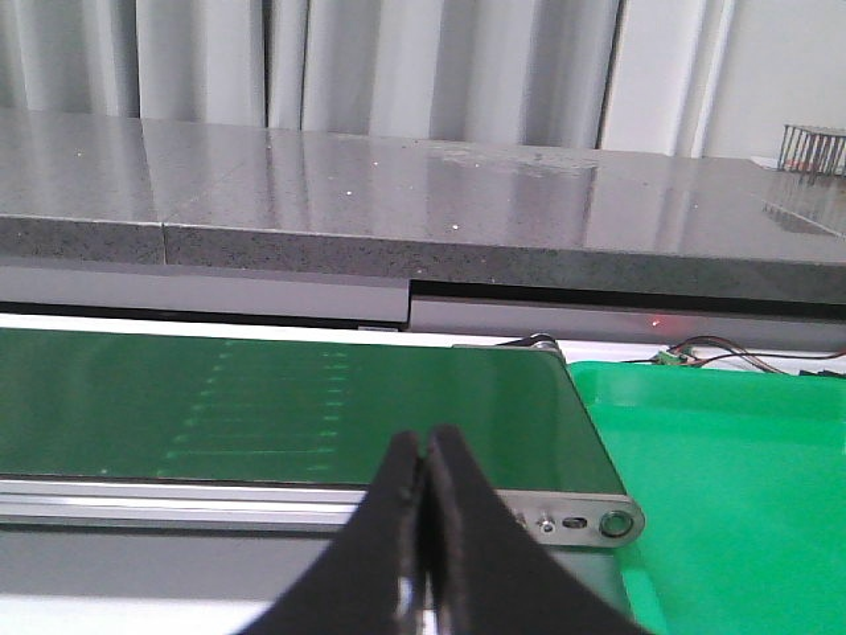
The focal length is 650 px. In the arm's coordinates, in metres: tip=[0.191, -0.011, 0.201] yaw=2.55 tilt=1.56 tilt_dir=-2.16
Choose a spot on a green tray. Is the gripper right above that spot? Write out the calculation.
Green tray: at (730, 459)
Where the gripper would land: below the picture
Gap right in the picture ≈ 0.227 m
Gap up in the picture ≈ 0.301 m
Picture right, in the arm's axes = (cos(yaw), sin(yaw)) = (cos(2.55), sin(2.55)) = (-0.830, 0.558)
Picture up, in the arm's axes = (-sin(yaw), cos(yaw)) = (-0.558, -0.830)
Move = gap right · picture right + gap up · picture up = 0.227 · (-0.830, 0.558) + 0.301 · (-0.558, -0.830) = (-0.356, -0.123) m
Goal = tip + move = (0.191, -0.011) + (-0.356, -0.123) = (-0.165, -0.134) m
Distance to move = √((-0.356)² + (-0.123)²) = 0.377 m
Lined up (within 0.02 m)? 0.377 ≥ 0.02, so no
